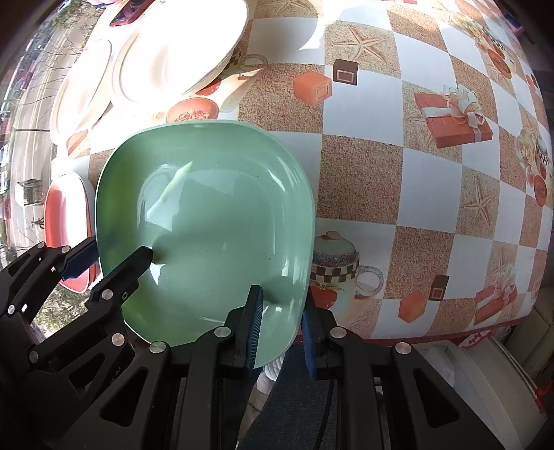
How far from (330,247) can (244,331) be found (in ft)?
0.432

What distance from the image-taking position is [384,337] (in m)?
0.210

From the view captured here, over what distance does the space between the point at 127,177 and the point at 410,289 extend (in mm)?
279

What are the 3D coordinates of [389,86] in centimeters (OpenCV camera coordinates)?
(10.5, -14.4, 14.7)

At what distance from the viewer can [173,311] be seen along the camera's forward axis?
144 mm

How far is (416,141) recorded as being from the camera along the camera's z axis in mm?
158

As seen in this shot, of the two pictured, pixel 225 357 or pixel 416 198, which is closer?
pixel 225 357

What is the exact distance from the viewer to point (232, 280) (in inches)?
6.02

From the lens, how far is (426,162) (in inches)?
6.34

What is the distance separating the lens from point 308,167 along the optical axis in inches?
7.03

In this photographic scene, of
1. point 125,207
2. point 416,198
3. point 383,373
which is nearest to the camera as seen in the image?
point 383,373

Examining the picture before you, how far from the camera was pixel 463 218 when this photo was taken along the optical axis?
0.548 feet

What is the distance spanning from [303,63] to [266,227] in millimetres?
161

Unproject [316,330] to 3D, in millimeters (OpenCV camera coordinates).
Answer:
(16, 39, 82)

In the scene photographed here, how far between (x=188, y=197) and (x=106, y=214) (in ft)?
0.236

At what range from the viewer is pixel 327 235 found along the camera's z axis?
7.55 inches

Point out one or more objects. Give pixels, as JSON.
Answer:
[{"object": "white container", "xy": [485, 377]}]

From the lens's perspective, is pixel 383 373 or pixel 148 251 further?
pixel 148 251
